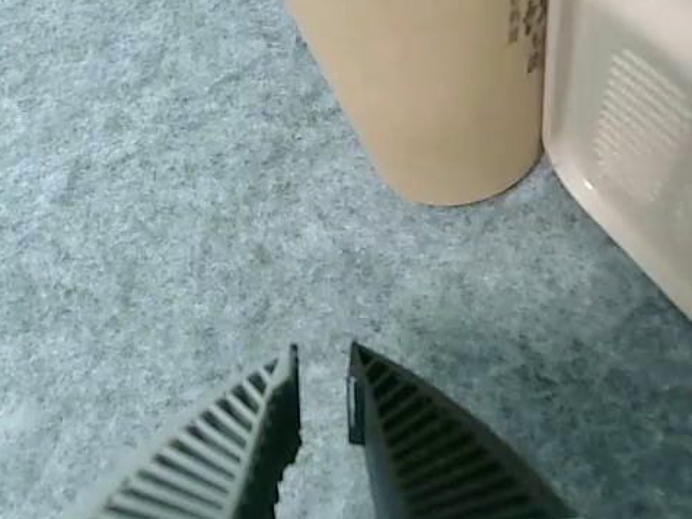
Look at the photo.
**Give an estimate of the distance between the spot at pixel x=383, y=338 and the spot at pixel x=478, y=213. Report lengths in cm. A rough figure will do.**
4

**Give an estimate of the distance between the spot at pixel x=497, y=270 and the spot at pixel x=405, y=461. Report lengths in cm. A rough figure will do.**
10

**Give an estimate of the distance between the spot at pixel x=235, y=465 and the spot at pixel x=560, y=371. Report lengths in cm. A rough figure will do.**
10

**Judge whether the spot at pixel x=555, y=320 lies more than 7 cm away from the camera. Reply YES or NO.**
YES

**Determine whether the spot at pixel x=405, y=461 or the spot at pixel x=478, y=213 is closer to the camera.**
spot at pixel x=405, y=461

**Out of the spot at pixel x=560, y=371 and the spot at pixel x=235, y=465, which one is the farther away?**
spot at pixel x=560, y=371

